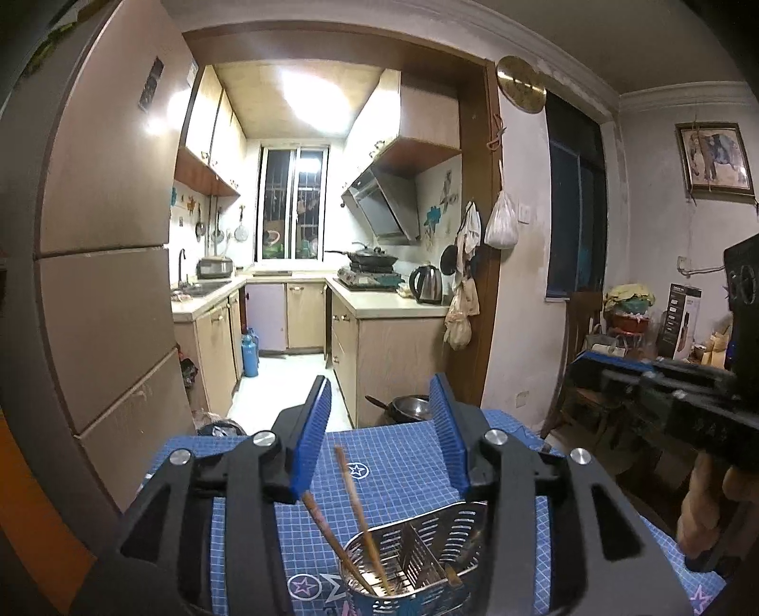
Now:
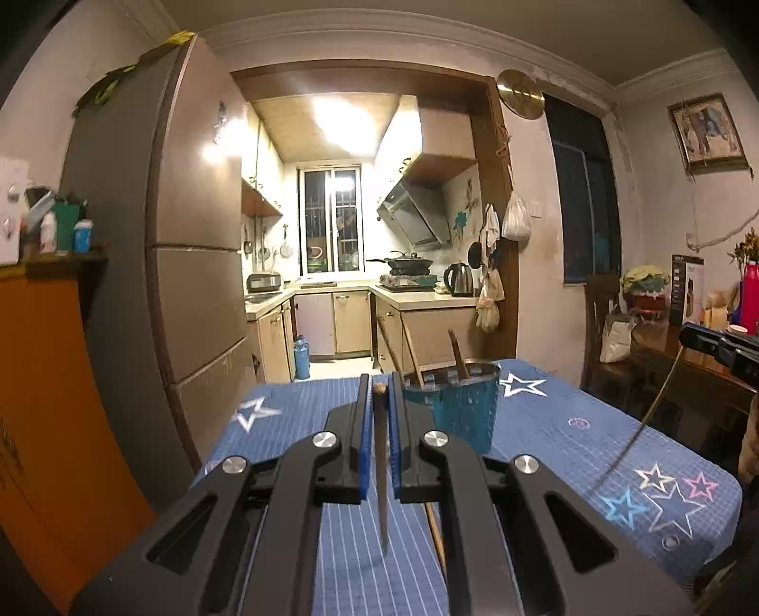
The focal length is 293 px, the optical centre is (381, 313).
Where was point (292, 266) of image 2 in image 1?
[247, 250]
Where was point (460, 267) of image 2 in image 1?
[429, 269]
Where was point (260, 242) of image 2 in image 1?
[214, 223]
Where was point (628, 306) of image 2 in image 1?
[608, 325]
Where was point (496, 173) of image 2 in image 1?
[481, 168]
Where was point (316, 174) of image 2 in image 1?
[281, 153]
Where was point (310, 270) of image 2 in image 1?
[264, 256]
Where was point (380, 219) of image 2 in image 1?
[344, 206]
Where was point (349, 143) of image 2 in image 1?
[319, 120]
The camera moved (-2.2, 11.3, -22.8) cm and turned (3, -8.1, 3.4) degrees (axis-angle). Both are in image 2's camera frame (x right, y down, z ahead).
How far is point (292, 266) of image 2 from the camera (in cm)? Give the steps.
Same point in image 1: (247, 250)
Lens distortion: too large to triangulate
Depth ≈ 330.2 cm
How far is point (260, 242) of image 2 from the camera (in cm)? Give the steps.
Same point in image 1: (214, 223)
Lens distortion: too large to triangulate
Depth ≈ 314.5 cm
